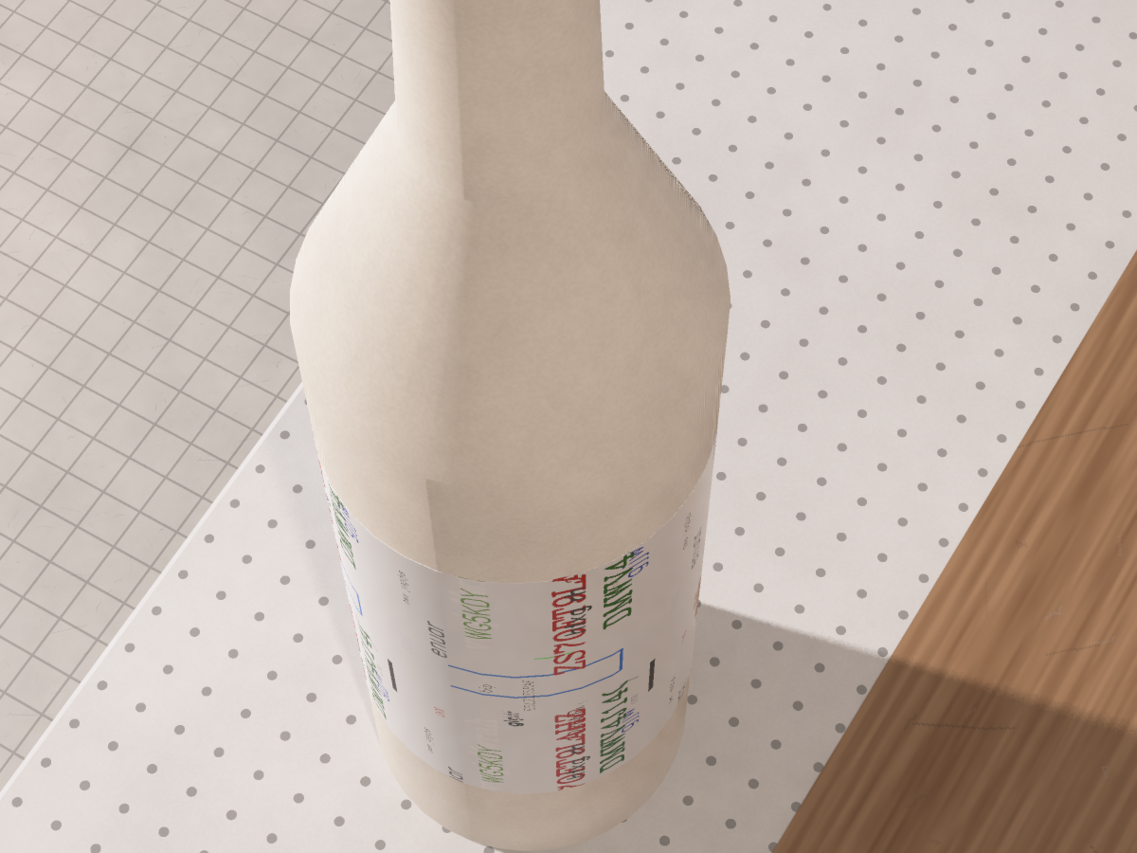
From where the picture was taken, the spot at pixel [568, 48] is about 31.6 cm away.
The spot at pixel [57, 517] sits 145.0 cm from the camera.
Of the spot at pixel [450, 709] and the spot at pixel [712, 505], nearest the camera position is the spot at pixel [450, 709].
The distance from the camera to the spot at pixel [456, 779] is 50.4 cm.
